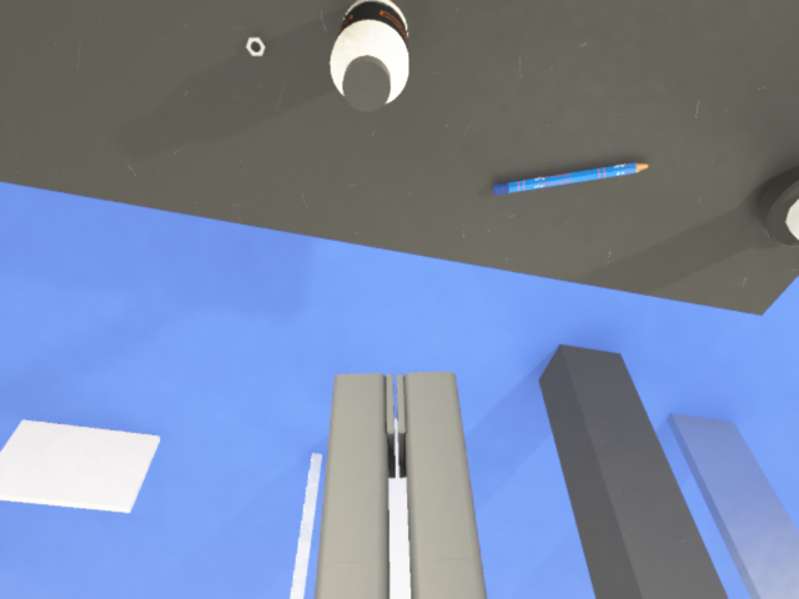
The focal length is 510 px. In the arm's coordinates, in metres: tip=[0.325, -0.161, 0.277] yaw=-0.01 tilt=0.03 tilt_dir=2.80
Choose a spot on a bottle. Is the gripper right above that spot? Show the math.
Bottle: pixel (371, 55)
Spot straight below the gripper: (398, 80)
Gap right in the picture ~ -0.017 m
Gap up in the picture ~ 0.019 m
Picture right, in the arm's axes = (cos(yaw), sin(yaw)) = (cos(-0.01), sin(-0.01)) = (1.000, -0.010)
Picture up, in the arm's axes = (-sin(yaw), cos(yaw)) = (0.010, 1.000)
Move = gap right * picture right + gap up * picture up = -0.017 * (1.000, -0.010) + 0.019 * (0.010, 1.000) = (-0.017, 0.019) m
Target = tip + move = (0.325, -0.161) + (-0.017, 0.019) = (0.308, -0.142) m
Distance to move = sqrt((-0.017)**2 + 0.019**2) = 0.025 m
Lined up (within 0.02 m)? 0.025 >= 0.02, so no
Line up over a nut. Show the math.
Nut: pixel (254, 50)
Spot straight below the gripper: (398, 80)
Gap right in the picture ~ -0.117 m
Gap up in the picture ~ -0.006 m, ignoring height (the point only appears above the landing spot because of the viewpoint)
Picture right, in the arm's axes = (cos(yaw), sin(yaw)) = (cos(-0.01), sin(-0.01)) = (1.000, -0.010)
Picture up, in the arm's axes = (-sin(yaw), cos(yaw)) = (0.010, 1.000)
Move = gap right * picture right + gap up * picture up = -0.117 * (1.000, -0.010) + (-0.006) * (0.010, 1.000) = (-0.117, -0.005) m
Target = tip + move = (0.325, -0.161) + (-0.117, -0.005) = (0.208, -0.166) m
Distance to move = sqrt((-0.117)**2 + (-0.005)**2) = 0.117 m
Lined up to begin with (within 0.02 m)? 0.117 >= 0.02, so no
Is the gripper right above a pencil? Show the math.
Pencil: pixel (568, 177)
Spot straight below the gripper: (398, 80)
Gap right in the picture ~ 0.157 m
Gap up in the picture ~ -0.117 m
Picture right, in the arm's axes = (cos(yaw), sin(yaw)) = (cos(-0.01), sin(-0.01)) = (1.000, -0.010)
Picture up, in the arm's axes = (-sin(yaw), cos(yaw)) = (0.010, 1.000)
Move = gap right * picture right + gap up * picture up = 0.157 * (1.000, -0.010) + (-0.117) * (0.010, 1.000) = (0.156, -0.119) m
Target = tip + move = (0.325, -0.161) + (0.156, -0.119) = (0.481, -0.280) m
Distance to move = sqrt(0.156**2 + (-0.119)**2) = 0.196 m
Lined up (within 0.02 m)? 0.196 >= 0.02, so no
